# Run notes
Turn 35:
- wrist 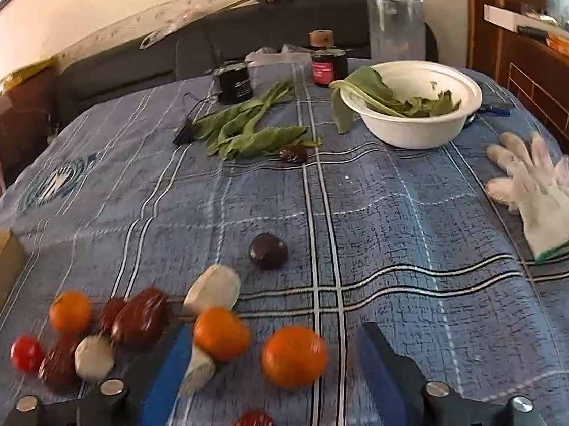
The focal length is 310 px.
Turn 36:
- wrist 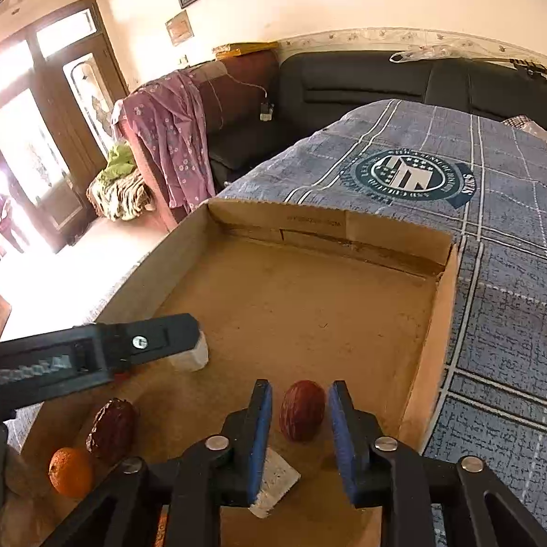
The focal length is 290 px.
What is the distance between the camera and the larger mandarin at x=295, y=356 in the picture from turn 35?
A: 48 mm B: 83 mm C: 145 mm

C: 145 mm

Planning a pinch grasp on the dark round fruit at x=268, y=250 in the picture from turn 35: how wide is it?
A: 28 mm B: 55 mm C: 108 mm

A: 28 mm

